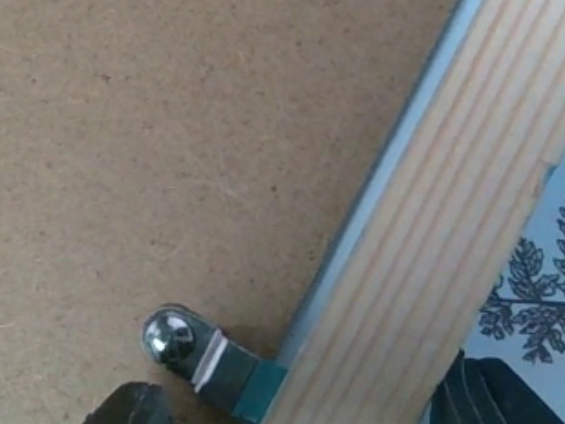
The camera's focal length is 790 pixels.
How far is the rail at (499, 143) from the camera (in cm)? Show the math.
Actual size ≈ 1.4 cm
Edges: (431, 108), (547, 169)
Apparent size = √((547 - 431)² + (169 - 108)²) = 131 px
Depth = focal length × actual size / apparent size = 790 × 1.4 / 131 = 8.4 cm
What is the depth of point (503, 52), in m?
0.086
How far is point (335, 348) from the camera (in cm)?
8.8
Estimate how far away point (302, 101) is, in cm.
10.6
